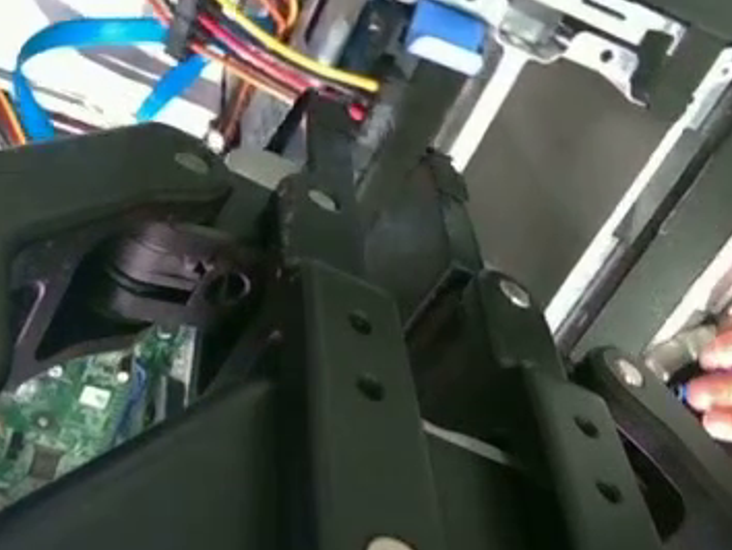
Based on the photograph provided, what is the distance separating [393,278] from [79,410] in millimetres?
321

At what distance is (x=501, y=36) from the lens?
0.185m

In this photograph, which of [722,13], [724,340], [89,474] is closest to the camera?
[89,474]

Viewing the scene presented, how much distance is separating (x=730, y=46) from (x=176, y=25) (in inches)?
4.82

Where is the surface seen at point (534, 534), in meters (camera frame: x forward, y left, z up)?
(0.084, -0.016, -0.025)

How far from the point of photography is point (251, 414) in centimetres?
8.2

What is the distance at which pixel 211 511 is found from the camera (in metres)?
0.070

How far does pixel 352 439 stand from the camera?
0.075m

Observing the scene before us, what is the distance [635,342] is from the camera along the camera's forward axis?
0.218m

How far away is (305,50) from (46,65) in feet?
0.543

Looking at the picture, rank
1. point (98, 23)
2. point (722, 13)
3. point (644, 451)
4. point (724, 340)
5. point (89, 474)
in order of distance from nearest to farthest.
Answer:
1. point (89, 474)
2. point (644, 451)
3. point (722, 13)
4. point (98, 23)
5. point (724, 340)

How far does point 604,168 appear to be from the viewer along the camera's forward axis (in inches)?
8.88

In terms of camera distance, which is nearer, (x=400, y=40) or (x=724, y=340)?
(x=400, y=40)

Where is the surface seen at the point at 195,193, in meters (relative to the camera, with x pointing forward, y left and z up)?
(0.108, 0.023, 0.011)

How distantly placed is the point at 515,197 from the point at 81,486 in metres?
0.243

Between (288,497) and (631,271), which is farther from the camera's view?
(631,271)

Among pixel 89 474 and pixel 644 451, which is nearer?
pixel 89 474

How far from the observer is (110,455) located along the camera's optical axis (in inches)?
2.79

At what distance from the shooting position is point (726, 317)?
1.515ft

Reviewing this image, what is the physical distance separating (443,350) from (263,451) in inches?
1.84

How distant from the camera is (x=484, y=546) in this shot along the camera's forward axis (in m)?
0.081

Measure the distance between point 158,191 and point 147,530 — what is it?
50 mm

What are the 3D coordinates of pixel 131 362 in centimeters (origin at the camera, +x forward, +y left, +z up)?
(39.5, 11.4, -4.2)
